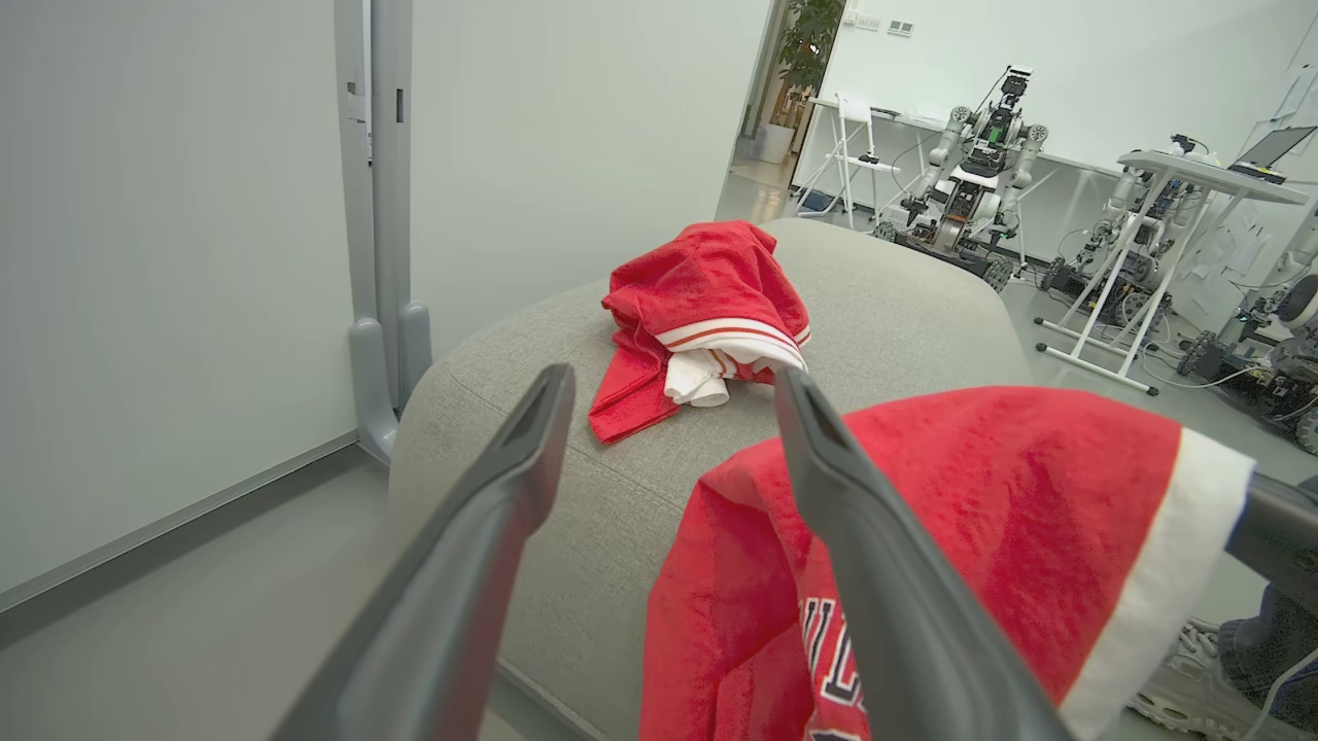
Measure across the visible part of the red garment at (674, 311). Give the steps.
Physical size ≈ 13.3 cm
Edges: (650, 252), (713, 405)
Size in the image = √((713 - 650)² + (405 - 252)²) = 165 px
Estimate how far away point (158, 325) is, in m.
0.42
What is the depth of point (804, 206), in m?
3.96
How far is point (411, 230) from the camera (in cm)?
61.4
